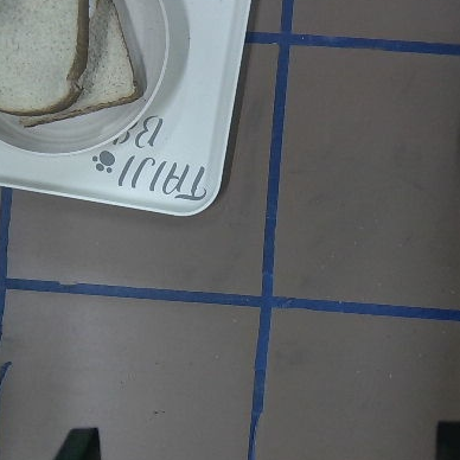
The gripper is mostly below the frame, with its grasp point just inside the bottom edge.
how far is the plate at x=157, y=72 in front of gripper along the direction its pointing
(Unit: cm) Answer: 35.8 centimeters along the approach axis.
In the image from the wrist camera, what shift lines the gripper up on the bread at x=26, y=30 in cm? Answer: Shift 17.8 centimeters to the left and 20.4 centimeters up.
How far forward along the tool axis does the bread at x=26, y=30 sit relative to the gripper's fingertips in cm? Answer: 31.9 centimeters from the fingertips.
What horizontal-and-vertical displacement aligns the gripper with the plate at x=157, y=72 in cm? Answer: About 7.4 centimeters to the left and 17.7 centimeters up.
